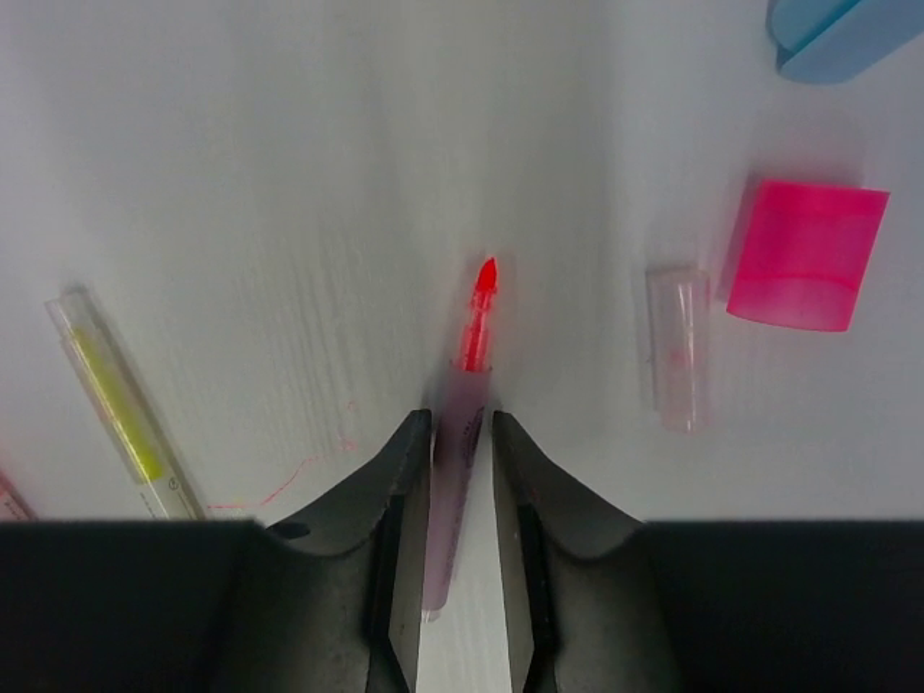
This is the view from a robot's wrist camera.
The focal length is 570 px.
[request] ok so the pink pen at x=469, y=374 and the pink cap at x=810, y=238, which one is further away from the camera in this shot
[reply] the pink pen
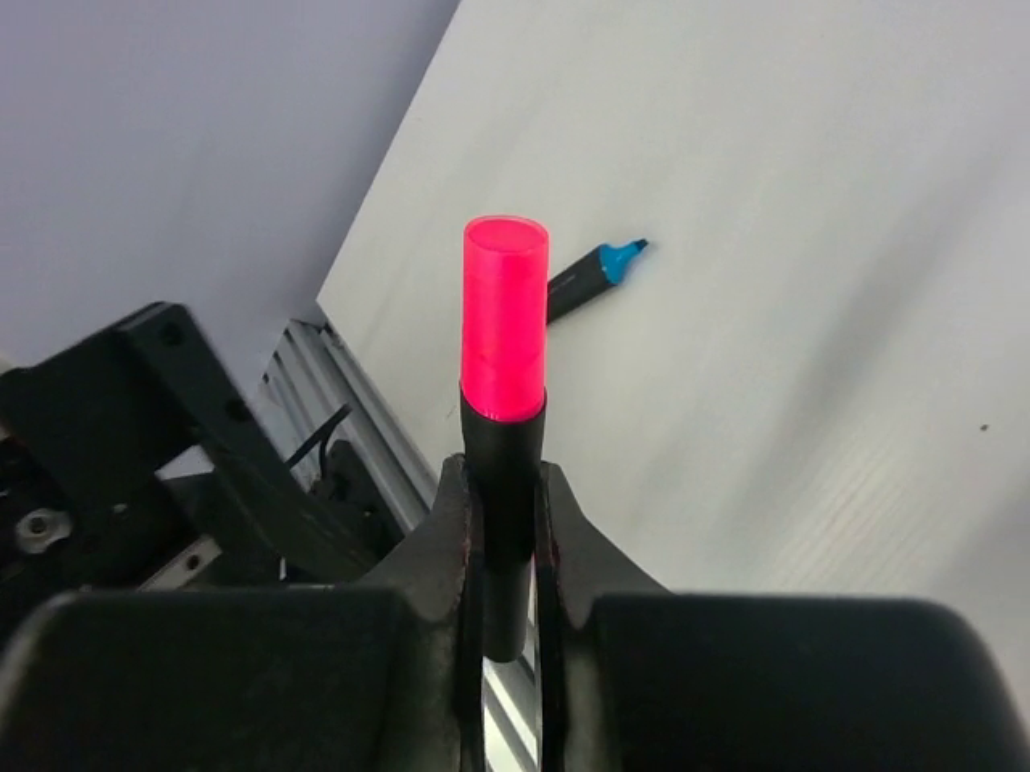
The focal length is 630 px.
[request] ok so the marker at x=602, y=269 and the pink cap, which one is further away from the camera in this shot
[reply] the marker
